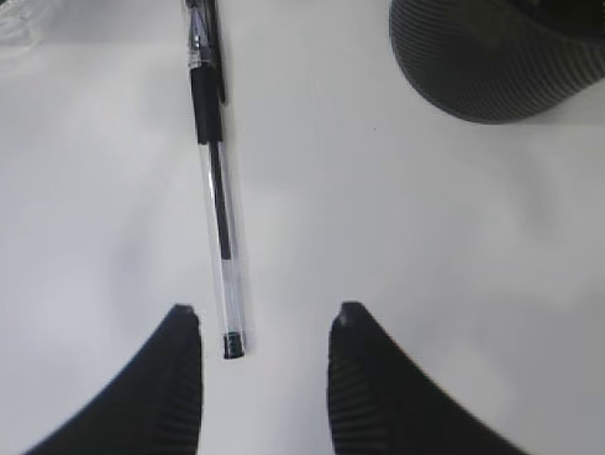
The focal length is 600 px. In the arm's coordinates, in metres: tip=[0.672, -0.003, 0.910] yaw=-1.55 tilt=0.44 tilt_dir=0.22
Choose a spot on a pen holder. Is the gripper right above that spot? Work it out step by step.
Pen holder: at (492, 57)
Where the gripper would land: (285, 260)
Gap right in the image ≈ 0.060 m
Gap up in the image ≈ 0.064 m
Image right, in the arm's axes = (cos(yaw), sin(yaw)) = (cos(-1.55), sin(-1.55)) = (0.021, -1.000)
Image up, in the arm's axes = (-sin(yaw), cos(yaw)) = (1.000, 0.021)
Move = gap right × image right + gap up × image up = 0.060 × (0.021, -1.000) + 0.064 × (1.000, 0.021) = (0.065, -0.059) m
Goal = tip + move = (0.672, -0.003) + (0.065, -0.059) = (0.737, -0.062) m
Distance to move = √(0.065² + (-0.059)²) = 0.088 m
Lined up (within 0.02 m)? 0.088 ≥ 0.02, so no
